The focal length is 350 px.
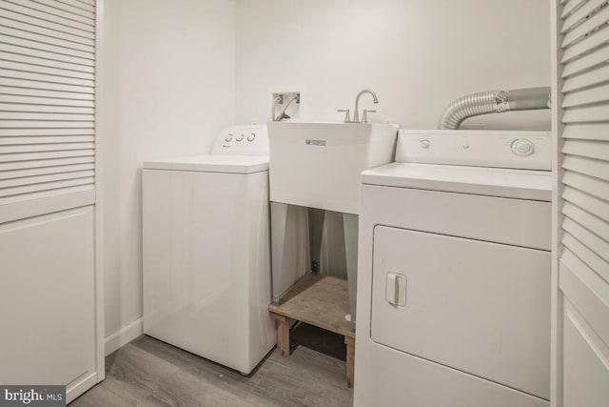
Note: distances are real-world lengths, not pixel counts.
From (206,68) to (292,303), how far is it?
1.54 metres

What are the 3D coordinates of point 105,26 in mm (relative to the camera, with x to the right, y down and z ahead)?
(-917, -814, 1621)

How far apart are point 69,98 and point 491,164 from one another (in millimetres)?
1717

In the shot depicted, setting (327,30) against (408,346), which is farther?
(327,30)

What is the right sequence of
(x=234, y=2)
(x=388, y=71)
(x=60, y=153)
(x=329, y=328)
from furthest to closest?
(x=234, y=2) → (x=388, y=71) → (x=329, y=328) → (x=60, y=153)

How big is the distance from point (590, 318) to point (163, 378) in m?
1.63

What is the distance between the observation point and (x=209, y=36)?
7.32 feet

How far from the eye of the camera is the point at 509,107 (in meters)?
1.56

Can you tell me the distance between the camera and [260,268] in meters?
1.68

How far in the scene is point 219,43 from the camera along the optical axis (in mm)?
2314

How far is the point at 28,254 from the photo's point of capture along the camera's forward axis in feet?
4.12

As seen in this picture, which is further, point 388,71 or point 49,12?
point 388,71

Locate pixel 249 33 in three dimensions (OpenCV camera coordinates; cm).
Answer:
(-37, -115, 239)

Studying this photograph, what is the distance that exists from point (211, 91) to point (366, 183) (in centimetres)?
148

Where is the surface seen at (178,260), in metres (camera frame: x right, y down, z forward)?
(-0.63, 0.29, 1.76)

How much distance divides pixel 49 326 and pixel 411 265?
1.37 metres

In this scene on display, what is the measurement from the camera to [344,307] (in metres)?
1.76

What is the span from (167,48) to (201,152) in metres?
0.62

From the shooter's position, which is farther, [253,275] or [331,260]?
[331,260]

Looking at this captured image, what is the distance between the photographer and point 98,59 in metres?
1.41

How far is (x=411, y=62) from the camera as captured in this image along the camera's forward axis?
1.90 metres

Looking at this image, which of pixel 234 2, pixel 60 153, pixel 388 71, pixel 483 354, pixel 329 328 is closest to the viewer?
pixel 483 354

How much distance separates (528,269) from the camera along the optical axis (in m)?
1.02
